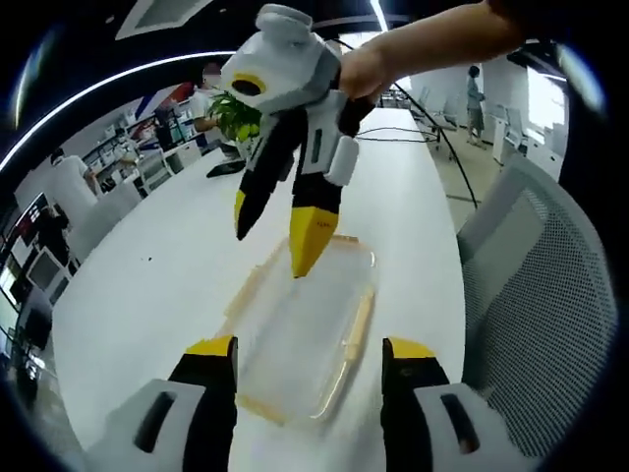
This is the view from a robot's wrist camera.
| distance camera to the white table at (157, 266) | 34.9 cm |
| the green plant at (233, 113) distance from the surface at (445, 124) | 284.1 cm |
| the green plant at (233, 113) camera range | 59.1 cm |
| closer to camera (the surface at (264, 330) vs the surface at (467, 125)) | the surface at (264, 330) |
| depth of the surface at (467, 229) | 26.7 cm |
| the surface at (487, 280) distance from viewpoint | 21.7 cm |
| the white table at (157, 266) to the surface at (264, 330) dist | 30.0 cm |
